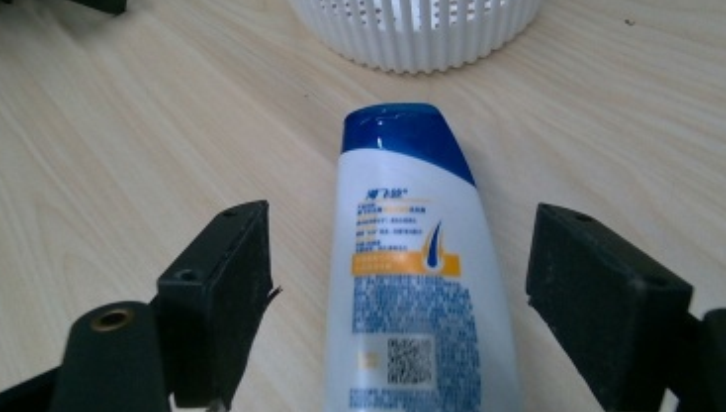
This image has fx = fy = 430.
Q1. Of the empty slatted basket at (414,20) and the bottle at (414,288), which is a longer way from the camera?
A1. the empty slatted basket

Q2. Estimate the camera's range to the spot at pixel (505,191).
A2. about 18.2 cm

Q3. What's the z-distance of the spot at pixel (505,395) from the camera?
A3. about 12.9 cm

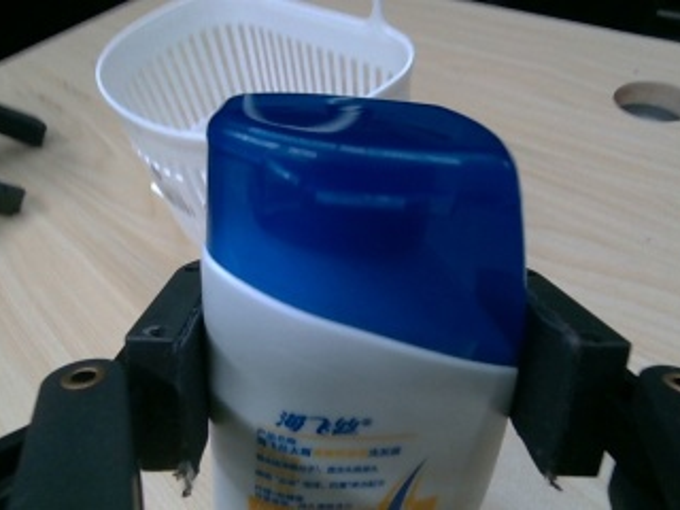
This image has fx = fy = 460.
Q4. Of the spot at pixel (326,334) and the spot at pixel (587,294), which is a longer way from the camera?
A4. the spot at pixel (587,294)

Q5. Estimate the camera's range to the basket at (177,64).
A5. about 25.8 cm

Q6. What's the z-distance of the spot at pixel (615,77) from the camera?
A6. about 34.5 cm

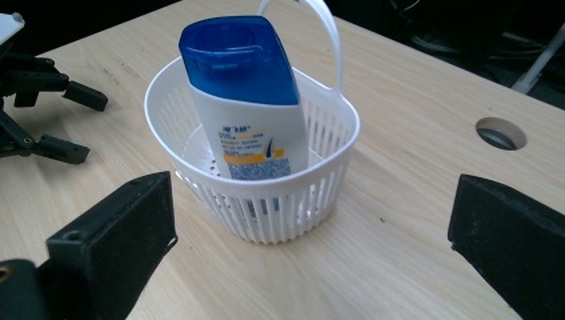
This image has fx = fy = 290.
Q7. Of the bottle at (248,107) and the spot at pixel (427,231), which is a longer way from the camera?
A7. the spot at pixel (427,231)

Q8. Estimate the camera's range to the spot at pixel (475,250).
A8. about 8.0 cm

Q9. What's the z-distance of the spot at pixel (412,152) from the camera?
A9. about 29.4 cm

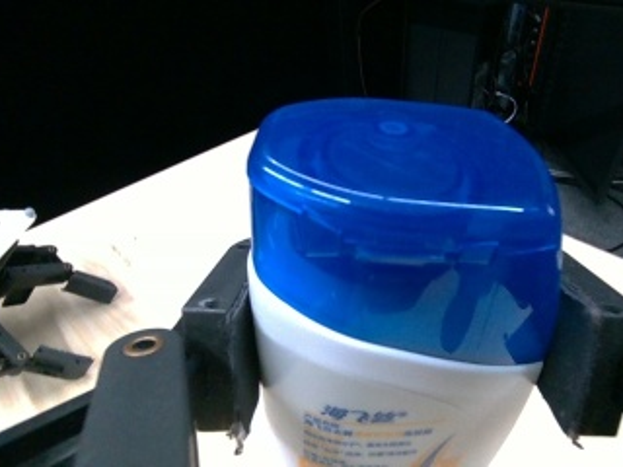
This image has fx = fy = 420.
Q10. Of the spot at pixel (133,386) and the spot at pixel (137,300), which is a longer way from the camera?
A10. the spot at pixel (137,300)

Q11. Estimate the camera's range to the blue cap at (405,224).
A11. about 5.7 cm

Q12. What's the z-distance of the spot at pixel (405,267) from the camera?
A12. about 5.8 cm

